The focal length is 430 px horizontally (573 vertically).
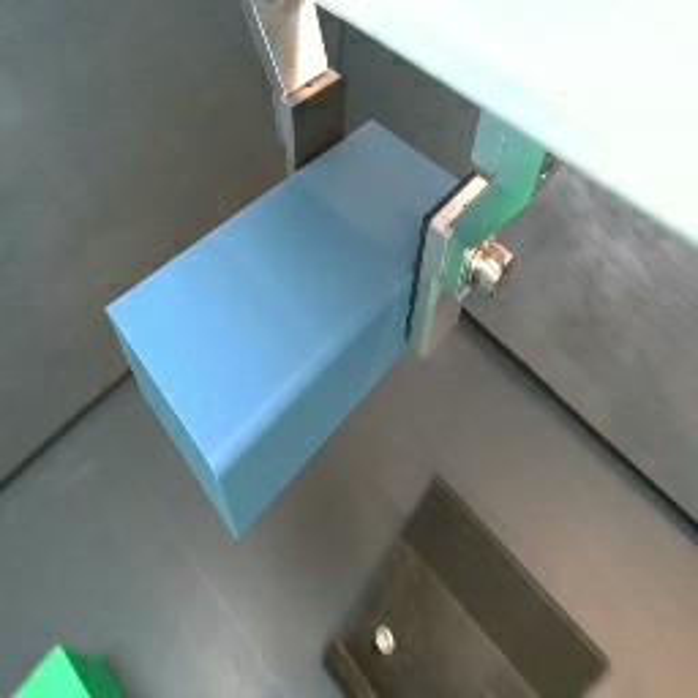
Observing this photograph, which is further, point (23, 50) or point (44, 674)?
point (23, 50)

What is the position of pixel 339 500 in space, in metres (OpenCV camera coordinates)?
(-0.001, 0.077, 0.296)

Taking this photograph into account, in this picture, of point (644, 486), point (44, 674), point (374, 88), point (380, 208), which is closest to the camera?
point (380, 208)

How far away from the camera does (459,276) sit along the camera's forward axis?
4.73 inches

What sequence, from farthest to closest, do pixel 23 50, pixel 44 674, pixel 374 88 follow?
pixel 374 88
pixel 23 50
pixel 44 674

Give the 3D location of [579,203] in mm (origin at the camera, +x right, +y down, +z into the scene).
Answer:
(180, -84, 319)

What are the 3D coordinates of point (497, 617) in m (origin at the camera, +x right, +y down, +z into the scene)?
(0.094, 0.120, 0.255)

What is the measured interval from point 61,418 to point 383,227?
270mm

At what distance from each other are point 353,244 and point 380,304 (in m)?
0.019

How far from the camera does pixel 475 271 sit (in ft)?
0.388

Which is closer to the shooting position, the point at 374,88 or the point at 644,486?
the point at 644,486

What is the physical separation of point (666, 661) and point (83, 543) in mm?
374

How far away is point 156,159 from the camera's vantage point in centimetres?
31.6

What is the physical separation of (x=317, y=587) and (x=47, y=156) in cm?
27.5

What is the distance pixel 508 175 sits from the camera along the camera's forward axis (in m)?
0.106

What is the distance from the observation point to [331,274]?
125mm

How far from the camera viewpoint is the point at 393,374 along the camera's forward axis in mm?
340

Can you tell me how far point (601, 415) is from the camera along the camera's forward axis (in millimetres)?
317

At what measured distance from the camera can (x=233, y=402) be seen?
103mm

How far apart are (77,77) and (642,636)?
461 mm

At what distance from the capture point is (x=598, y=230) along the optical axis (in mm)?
314

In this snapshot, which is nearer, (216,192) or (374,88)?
(216,192)

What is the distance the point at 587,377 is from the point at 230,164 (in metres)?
0.307
